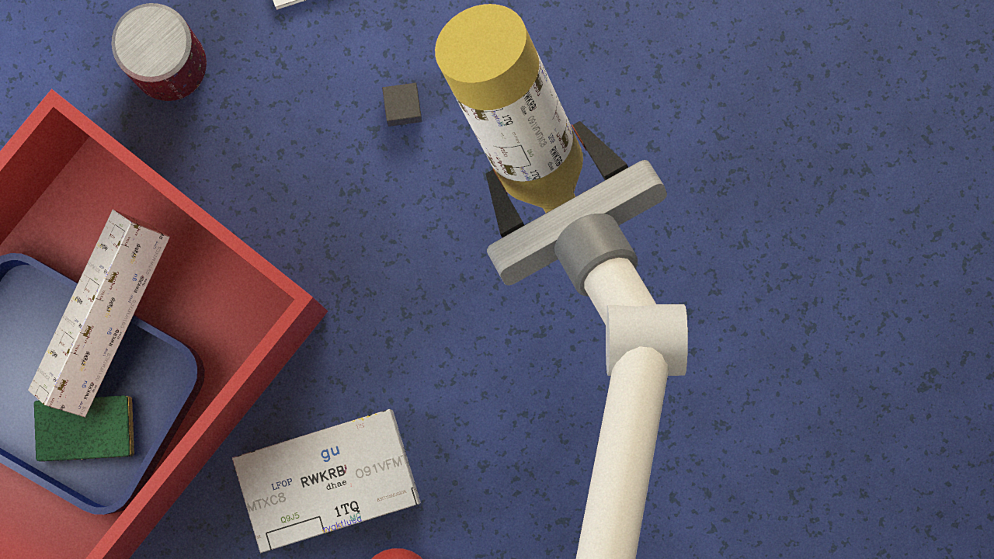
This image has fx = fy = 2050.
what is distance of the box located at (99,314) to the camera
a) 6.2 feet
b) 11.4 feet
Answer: a
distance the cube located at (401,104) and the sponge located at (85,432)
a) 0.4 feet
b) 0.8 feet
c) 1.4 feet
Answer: c
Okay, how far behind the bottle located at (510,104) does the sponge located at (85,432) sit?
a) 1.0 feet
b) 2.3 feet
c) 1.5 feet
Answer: a
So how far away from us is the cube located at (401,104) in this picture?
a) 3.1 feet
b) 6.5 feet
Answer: b
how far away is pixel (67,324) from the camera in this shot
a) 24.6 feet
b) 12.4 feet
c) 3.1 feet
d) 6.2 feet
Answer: d
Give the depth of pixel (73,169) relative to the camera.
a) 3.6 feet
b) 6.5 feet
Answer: b
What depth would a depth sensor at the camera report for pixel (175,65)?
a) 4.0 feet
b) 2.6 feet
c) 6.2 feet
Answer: c
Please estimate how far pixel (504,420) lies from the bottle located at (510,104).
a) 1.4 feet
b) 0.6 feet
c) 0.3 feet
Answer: a
